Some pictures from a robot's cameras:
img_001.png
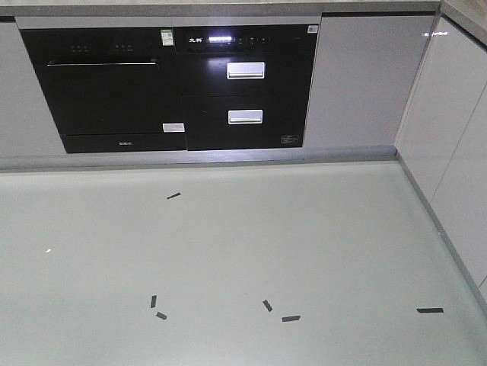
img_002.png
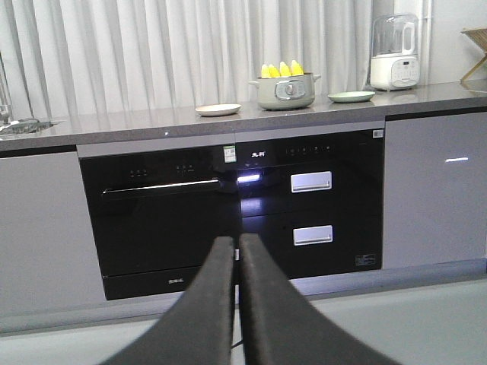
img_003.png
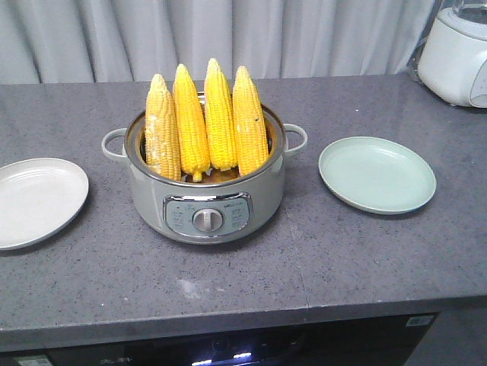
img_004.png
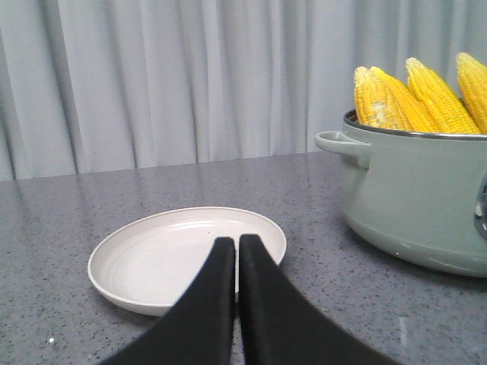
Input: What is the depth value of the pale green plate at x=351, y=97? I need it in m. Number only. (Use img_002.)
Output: 1.56
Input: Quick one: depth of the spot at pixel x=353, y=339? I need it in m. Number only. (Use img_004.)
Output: 0.07
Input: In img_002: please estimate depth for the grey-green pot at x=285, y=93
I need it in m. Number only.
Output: 1.48
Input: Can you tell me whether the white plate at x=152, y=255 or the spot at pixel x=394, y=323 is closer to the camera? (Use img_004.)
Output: spot at pixel x=394, y=323
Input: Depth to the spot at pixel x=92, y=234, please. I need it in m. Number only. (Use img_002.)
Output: 1.47
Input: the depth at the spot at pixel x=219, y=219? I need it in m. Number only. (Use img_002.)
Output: 1.51
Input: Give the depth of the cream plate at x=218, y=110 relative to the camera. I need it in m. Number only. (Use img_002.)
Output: 1.60
